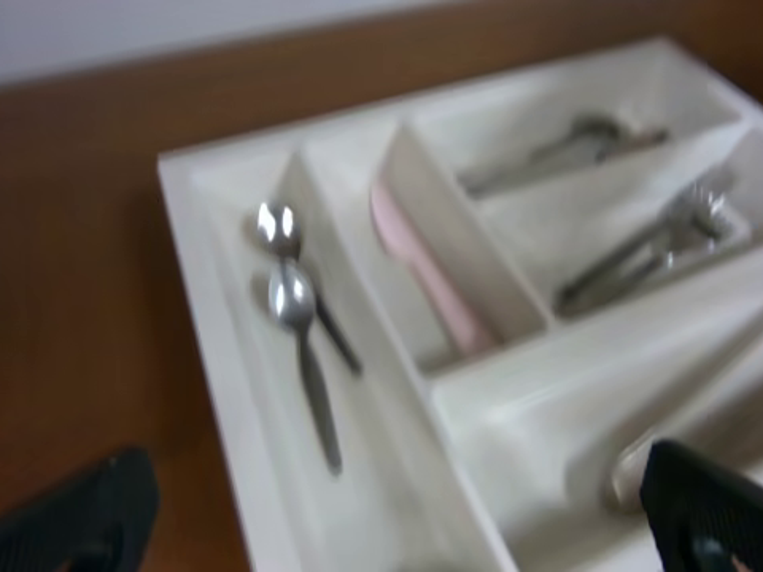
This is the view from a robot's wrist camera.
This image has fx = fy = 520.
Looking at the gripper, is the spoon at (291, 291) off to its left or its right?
left
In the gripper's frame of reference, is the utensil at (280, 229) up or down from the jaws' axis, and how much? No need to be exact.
down: 5 centimetres
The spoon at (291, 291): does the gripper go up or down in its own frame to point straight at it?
down
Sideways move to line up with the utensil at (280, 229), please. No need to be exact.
left: 9 centimetres
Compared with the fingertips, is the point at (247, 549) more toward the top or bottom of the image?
bottom
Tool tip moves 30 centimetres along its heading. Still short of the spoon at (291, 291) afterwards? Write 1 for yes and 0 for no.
0
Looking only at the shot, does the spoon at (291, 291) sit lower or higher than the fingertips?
higher
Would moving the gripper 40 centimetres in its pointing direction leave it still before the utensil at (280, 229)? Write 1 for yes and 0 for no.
0
